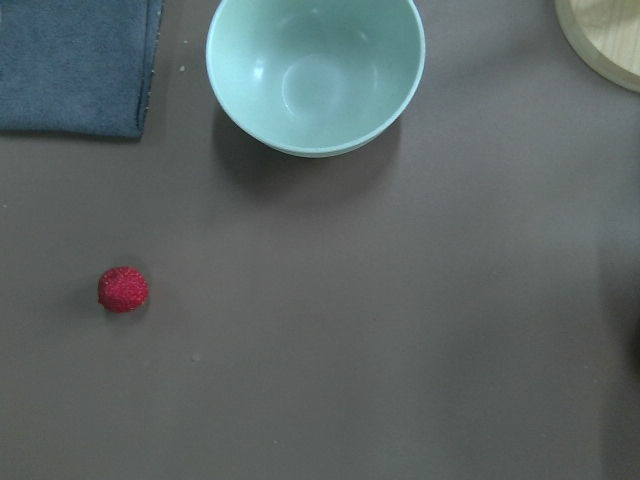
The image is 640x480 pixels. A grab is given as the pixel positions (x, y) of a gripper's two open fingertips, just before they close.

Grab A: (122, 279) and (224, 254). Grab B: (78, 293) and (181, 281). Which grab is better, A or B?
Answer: B

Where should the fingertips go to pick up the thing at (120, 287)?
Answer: [[126, 328], [135, 253]]

